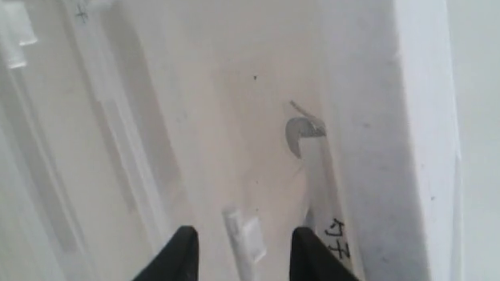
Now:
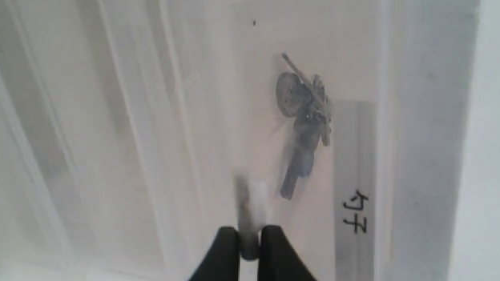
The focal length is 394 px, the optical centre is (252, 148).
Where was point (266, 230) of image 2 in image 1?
on the gripper
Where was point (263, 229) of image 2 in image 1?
on the gripper
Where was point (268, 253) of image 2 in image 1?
on the gripper
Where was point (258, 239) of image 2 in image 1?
on the gripper
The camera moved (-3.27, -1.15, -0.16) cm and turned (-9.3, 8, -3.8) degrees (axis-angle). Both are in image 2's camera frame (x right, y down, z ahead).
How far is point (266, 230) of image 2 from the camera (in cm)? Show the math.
Same point in image 1: it moves with the camera, so can't triangulate
Estimated depth ~ 11.2 cm
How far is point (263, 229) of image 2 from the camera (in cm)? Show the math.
Same point in image 1: it moves with the camera, so can't triangulate
Estimated depth ~ 11.4 cm
